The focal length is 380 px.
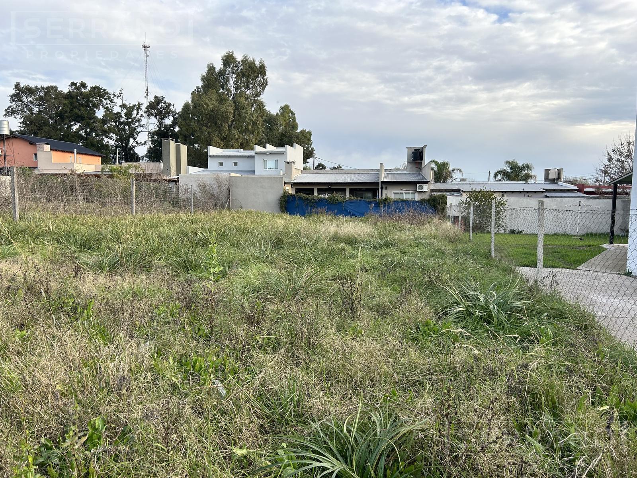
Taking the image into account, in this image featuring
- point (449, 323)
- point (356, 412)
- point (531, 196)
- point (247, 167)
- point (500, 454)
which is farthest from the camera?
point (247, 167)

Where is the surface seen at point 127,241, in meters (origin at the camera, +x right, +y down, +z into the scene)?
(-3.26, 0.04, 6.43)

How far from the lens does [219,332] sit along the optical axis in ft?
11.2

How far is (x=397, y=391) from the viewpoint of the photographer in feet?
8.17

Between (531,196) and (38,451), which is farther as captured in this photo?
(531,196)

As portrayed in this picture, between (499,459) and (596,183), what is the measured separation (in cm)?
4295

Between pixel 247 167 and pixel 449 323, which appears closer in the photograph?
pixel 449 323

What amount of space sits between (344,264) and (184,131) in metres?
38.5

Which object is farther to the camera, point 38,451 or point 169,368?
point 169,368

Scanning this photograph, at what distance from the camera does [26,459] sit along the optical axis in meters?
1.86

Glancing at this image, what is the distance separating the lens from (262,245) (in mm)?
7090

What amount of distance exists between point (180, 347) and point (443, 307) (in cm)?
275

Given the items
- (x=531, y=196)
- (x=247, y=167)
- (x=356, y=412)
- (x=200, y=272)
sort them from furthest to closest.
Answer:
(x=247, y=167)
(x=531, y=196)
(x=200, y=272)
(x=356, y=412)

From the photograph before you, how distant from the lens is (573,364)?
2775 mm

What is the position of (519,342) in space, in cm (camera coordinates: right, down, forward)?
(184, 95, 344)

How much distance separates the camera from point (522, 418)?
2.25 m

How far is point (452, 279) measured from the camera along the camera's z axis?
5.24 meters

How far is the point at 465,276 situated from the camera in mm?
5348

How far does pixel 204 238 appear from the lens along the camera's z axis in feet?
23.9

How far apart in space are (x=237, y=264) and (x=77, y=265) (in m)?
2.19

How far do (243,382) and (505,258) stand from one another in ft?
21.1

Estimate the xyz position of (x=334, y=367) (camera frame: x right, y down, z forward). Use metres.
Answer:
(0.12, 0.96, 2.81)

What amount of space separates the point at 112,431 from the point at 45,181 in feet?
44.5
